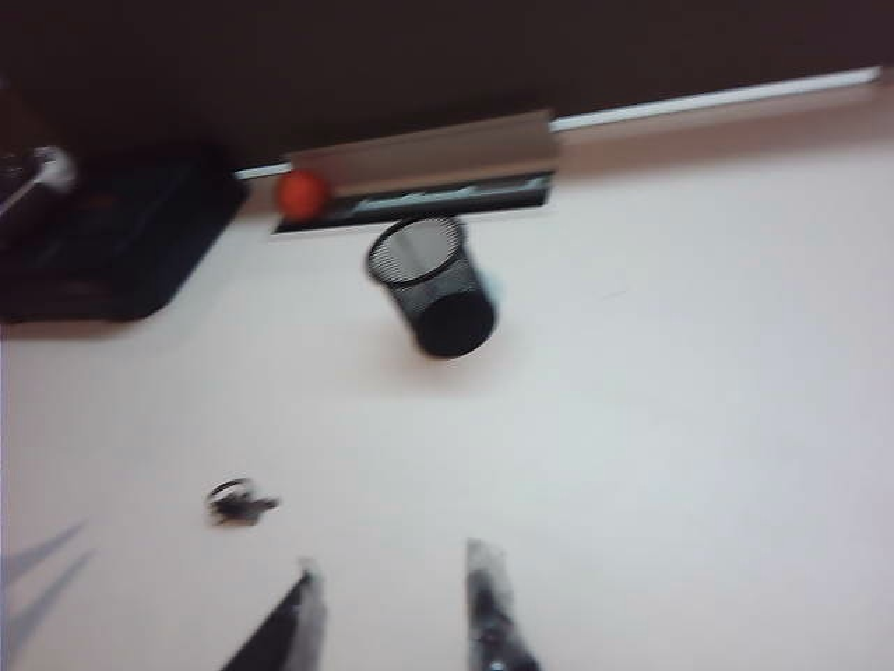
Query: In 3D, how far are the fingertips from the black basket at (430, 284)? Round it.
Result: 0.42 m.
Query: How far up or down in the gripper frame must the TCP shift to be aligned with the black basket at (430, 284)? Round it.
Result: Down: 0.15 m.
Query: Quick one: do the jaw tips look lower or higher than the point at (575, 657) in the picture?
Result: Higher.
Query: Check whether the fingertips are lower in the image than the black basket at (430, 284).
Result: Yes.
